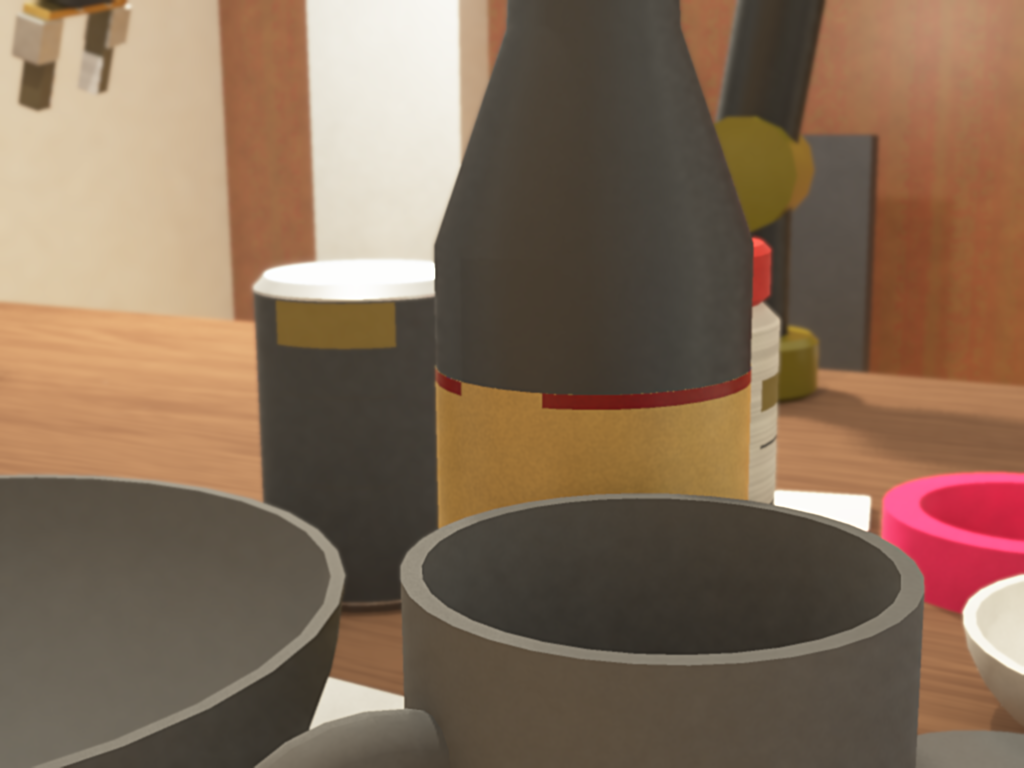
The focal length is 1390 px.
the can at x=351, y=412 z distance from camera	44.5 centimetres
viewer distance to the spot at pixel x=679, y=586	23.1 centimetres
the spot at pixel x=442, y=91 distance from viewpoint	163.2 centimetres
